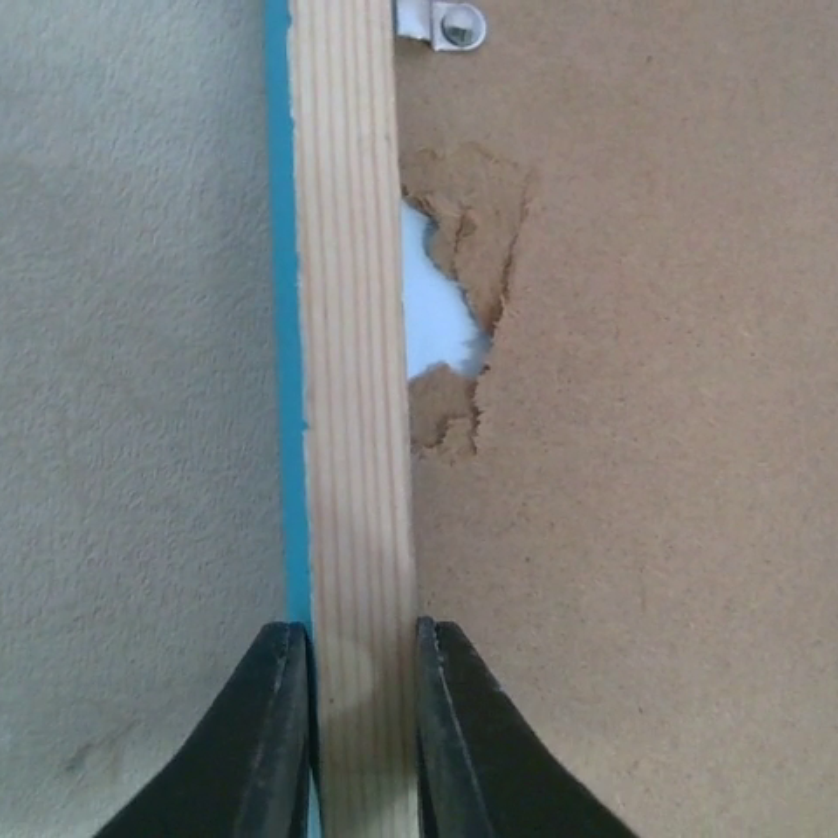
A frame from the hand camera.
The horizontal direction the metal clip @ 454,27 must move in the image to reach the brown backing board @ 664,540 is right.
In this shot, the vertical image direction of the brown backing board @ 664,540 with respect to the metal clip @ 454,27 is down.
